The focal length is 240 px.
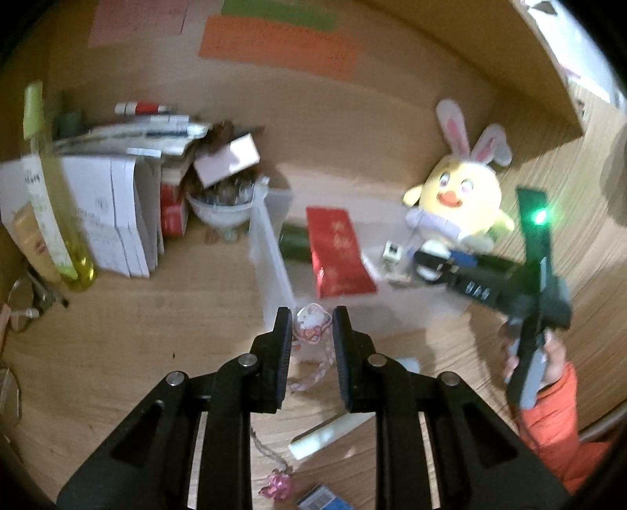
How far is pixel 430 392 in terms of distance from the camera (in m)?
0.065

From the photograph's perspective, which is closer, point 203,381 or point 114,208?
point 203,381

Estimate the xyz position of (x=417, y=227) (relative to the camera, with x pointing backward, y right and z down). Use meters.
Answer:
(-0.364, 0.169, -0.043)

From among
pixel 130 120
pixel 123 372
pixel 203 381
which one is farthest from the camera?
pixel 130 120

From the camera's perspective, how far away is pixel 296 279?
26.6 cm

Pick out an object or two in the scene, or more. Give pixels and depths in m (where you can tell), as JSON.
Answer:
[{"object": "white bowl", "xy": [223, 212], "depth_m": 0.255}, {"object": "yellow-green bottle", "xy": [51, 196]}, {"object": "orange sleeve", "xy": [557, 412]}, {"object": "small pink-and-white charm", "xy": [312, 328], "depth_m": 0.127}, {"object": "bin", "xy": [270, 251], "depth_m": 0.169}, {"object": "white tube", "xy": [325, 436], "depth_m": 0.146}]

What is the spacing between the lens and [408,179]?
1.401ft

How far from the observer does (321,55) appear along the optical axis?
0.788 feet

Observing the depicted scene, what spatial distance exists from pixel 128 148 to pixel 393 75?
358 mm

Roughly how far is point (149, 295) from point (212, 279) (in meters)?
0.073

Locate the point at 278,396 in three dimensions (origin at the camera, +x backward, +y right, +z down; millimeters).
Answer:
(-68, -11, 47)

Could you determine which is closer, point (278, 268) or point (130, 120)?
point (278, 268)

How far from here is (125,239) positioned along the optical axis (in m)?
0.177

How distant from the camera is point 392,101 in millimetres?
309

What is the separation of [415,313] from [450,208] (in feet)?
0.724

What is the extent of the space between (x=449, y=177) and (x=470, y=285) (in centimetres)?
25.8

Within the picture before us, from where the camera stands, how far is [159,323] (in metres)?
0.187

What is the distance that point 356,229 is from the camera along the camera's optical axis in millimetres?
332
